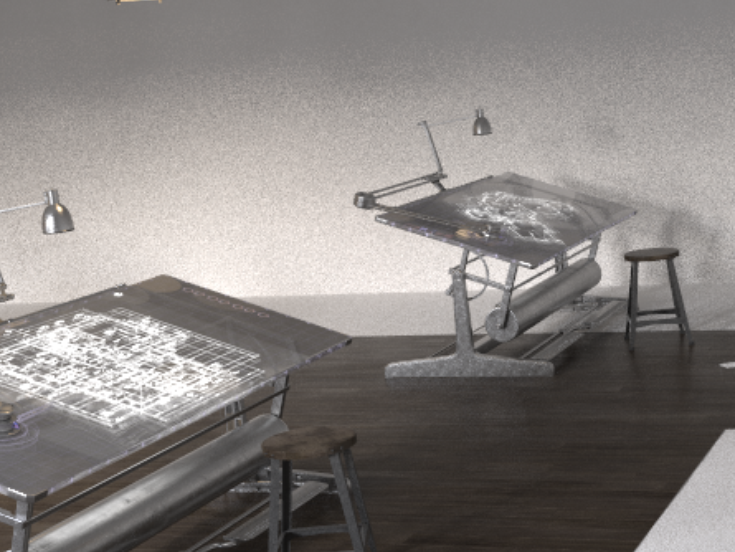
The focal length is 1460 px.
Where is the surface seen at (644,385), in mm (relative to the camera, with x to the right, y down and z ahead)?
(1389, 550, 7226)

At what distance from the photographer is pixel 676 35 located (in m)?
9.68

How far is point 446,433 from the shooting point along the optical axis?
6.77m

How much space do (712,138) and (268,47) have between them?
3.40 m

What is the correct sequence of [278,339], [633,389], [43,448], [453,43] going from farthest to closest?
1. [453,43]
2. [633,389]
3. [278,339]
4. [43,448]

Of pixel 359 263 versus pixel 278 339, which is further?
pixel 359 263

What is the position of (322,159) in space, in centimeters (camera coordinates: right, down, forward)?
(-32, -86, 1100)

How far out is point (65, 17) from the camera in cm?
1173

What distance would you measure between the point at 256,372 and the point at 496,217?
3.11 m

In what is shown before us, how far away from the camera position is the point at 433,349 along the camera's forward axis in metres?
8.71

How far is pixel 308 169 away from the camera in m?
11.1

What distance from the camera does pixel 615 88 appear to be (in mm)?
9931

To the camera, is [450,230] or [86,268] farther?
[86,268]

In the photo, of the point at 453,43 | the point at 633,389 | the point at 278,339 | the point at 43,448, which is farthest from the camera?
the point at 453,43

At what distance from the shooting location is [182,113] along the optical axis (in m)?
11.4

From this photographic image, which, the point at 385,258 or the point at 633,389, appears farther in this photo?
the point at 385,258

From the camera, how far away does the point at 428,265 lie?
35.4 feet

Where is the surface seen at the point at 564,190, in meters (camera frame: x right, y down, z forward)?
(1.26, -0.55, 9.36)

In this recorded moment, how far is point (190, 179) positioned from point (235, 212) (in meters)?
0.45

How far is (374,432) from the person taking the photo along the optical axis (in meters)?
6.95

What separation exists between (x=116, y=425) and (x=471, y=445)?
84.5 inches

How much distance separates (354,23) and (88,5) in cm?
225

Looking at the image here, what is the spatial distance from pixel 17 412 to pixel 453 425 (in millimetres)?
2617
